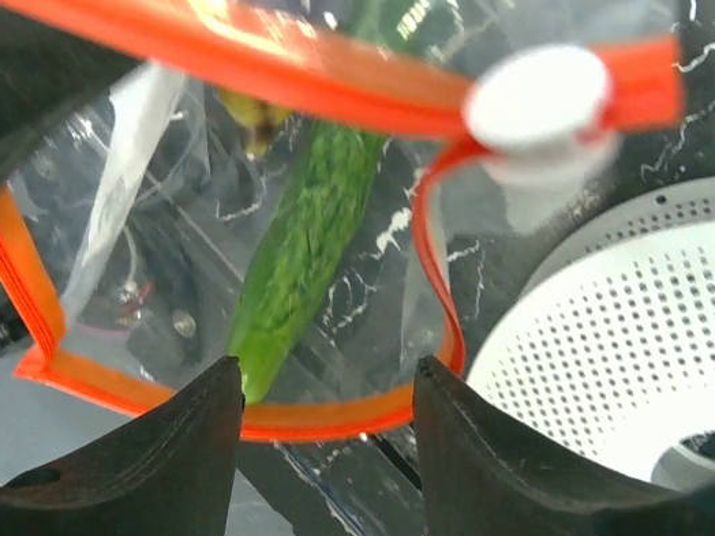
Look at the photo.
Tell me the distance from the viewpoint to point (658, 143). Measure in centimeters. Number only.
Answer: 23.8
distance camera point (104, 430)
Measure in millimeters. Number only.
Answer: 508
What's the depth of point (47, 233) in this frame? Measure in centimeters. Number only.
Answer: 35.6
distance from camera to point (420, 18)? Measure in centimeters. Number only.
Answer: 26.3
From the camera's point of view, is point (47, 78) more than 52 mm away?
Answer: Yep
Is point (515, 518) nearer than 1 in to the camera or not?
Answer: Nope
